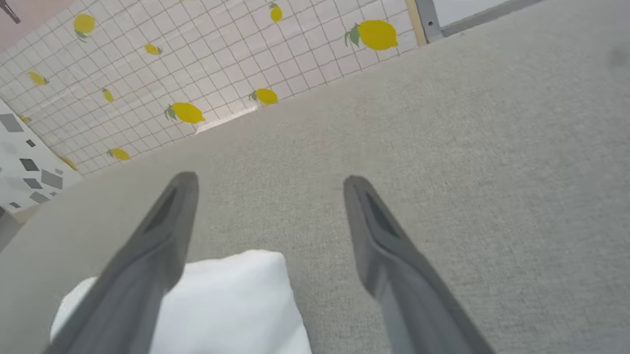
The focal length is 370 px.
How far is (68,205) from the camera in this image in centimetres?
54.0

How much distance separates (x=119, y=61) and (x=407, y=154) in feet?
3.168

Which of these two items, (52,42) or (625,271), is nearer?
(625,271)

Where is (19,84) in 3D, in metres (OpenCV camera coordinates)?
(-0.935, -0.292, 1.033)

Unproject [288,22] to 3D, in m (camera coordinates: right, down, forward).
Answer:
(-0.062, -0.382, 0.900)

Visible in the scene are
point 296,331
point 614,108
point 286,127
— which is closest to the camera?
point 296,331

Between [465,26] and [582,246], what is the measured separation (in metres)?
0.988

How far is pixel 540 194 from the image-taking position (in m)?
0.241

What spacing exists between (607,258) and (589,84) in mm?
147

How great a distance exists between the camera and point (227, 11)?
0.883 meters

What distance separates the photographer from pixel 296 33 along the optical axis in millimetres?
919

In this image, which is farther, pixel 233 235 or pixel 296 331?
pixel 233 235

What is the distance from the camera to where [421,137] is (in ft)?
1.039

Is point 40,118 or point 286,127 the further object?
point 40,118

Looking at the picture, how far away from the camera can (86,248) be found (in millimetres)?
409

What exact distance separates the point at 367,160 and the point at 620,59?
0.197m

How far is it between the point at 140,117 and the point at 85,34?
287mm

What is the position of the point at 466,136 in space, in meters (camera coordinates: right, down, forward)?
(0.113, -0.031, 0.299)

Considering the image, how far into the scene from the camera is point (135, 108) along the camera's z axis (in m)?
1.083

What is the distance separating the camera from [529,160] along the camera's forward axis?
0.261 m

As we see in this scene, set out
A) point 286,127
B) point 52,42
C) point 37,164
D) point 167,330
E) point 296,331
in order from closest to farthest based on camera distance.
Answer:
1. point 167,330
2. point 296,331
3. point 286,127
4. point 52,42
5. point 37,164

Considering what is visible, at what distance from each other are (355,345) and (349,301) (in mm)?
26

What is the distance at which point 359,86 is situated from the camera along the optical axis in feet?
1.407
